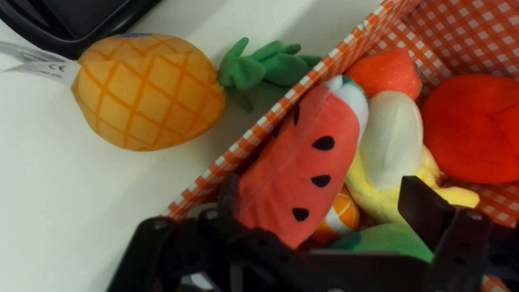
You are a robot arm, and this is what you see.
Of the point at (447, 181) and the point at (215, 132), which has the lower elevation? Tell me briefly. It's the point at (215, 132).
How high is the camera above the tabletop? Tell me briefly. It's 25.9 centimetres up.
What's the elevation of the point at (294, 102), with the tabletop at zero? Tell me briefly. Its height is 9.6 centimetres.
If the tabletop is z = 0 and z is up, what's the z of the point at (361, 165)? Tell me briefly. Its height is 7.1 centimetres.
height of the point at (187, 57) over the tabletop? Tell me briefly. Its height is 6.5 centimetres.
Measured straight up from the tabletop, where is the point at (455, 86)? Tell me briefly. It's 5.1 centimetres up.
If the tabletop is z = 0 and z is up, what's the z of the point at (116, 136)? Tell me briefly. Its height is 6.6 centimetres.
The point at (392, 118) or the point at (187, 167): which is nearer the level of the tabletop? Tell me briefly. The point at (187, 167) is lower.
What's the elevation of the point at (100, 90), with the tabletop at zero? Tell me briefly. Its height is 8.2 centimetres.
